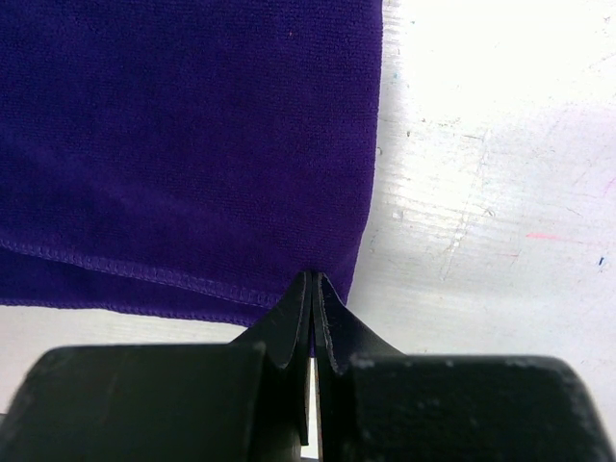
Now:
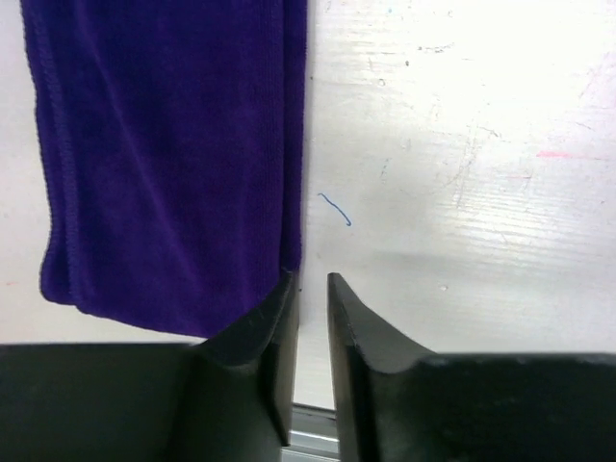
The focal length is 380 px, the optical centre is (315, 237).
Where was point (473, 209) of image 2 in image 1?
[459, 281]
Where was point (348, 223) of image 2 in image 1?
hidden
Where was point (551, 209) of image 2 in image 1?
[532, 285]
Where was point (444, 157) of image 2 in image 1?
[436, 231]
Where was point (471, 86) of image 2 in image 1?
[471, 164]
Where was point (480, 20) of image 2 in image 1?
[489, 99]
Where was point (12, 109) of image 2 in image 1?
out of view
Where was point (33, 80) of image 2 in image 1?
out of view
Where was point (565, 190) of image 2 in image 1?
[548, 268]
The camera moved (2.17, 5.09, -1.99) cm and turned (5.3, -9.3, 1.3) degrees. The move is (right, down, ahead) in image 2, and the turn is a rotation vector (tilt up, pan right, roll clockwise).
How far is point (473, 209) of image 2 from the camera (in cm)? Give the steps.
Same point in image 1: (459, 281)
Lens distortion: small
Corrected for the turn = (459, 281) rotated by (-5.3, 9.3, -1.3) degrees = (539, 318)
Parallax in y = 318 - 209 = 109 px
Pixels from centre = 318 - 237 = 81 px
Depth = (focal length × move down - pixels from centre × move ahead) / parallax = (380 × 5.09 - 81 × (-1.99)) / 109 = (1934.2 - (-161.19)) / 109 = 2095.39 / 109 = 19.2 cm
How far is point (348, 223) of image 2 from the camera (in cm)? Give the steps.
Same point in image 1: hidden, so can't triangulate
Depth ≈ 20.5 cm
